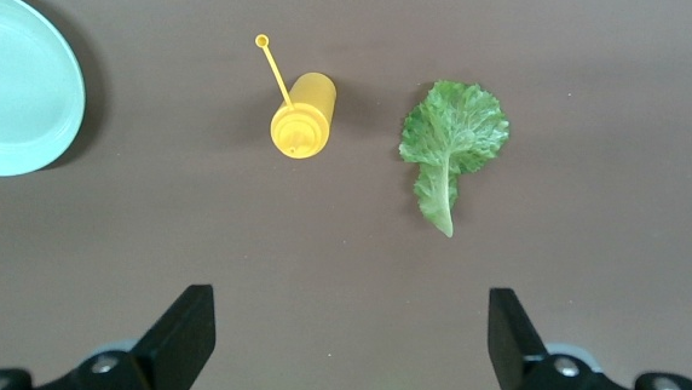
whats the distance gripper tips -> the yellow squeeze bottle
[A] 3.5 inches [B] 8.7 inches [C] 5.5 inches
B
In the direction the gripper is pointing, how far off is the lettuce?
[A] 7.7 inches [B] 25.1 inches [C] 4.2 inches [D] 13.9 inches
D
what in-plane offset gets the end effector aligned with the lettuce in the wrist cam view
[A] right by 3.6 inches / up by 0.7 inches [B] left by 3.6 inches / up by 0.7 inches
A
